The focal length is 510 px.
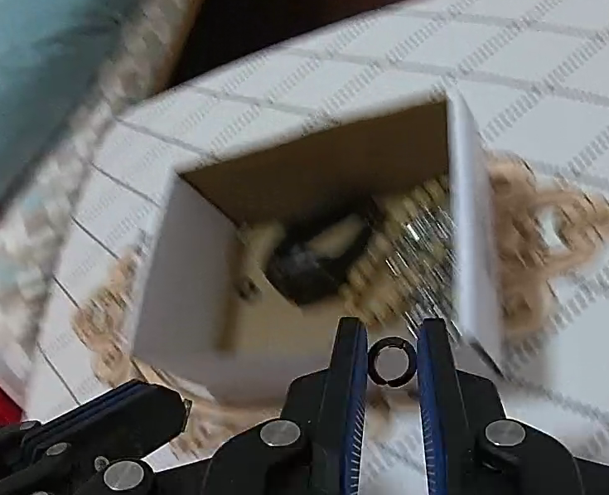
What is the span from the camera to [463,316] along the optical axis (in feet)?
0.563

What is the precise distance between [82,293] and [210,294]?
0.577ft

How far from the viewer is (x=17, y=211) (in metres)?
0.515

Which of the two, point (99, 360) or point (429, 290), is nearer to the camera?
point (429, 290)

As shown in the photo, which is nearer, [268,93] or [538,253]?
[538,253]

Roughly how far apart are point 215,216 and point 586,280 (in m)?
0.228

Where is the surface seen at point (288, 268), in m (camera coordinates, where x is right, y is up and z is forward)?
(-0.009, -0.011, 0.275)

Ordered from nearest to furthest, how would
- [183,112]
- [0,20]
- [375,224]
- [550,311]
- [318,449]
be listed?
[318,449], [550,311], [375,224], [183,112], [0,20]

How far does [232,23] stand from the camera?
4.775ft

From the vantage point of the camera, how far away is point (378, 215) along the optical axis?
11.35 inches

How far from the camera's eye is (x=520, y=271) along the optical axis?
241mm

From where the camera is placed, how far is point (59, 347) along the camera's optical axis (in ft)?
1.343

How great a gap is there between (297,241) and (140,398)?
0.179 m

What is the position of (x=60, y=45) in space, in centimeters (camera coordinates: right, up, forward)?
(-30.8, 23.5, 54.1)

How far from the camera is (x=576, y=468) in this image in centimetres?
6.3

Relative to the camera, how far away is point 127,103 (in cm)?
61.8

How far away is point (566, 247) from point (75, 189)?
510 millimetres
